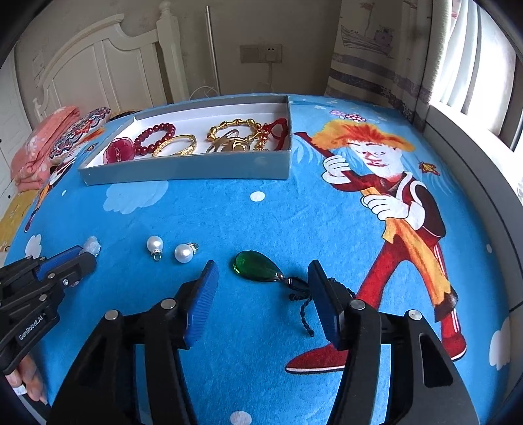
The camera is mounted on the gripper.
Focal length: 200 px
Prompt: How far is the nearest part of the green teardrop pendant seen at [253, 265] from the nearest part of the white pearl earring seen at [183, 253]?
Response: Approximately 1.2 inches.

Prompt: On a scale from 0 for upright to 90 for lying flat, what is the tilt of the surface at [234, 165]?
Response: Approximately 2 degrees.

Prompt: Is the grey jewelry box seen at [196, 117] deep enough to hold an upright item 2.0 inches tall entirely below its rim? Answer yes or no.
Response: No.

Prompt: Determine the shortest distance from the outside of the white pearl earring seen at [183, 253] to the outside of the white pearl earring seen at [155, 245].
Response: Approximately 0.6 inches.

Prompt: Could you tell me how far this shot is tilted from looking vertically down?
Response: Approximately 40 degrees.

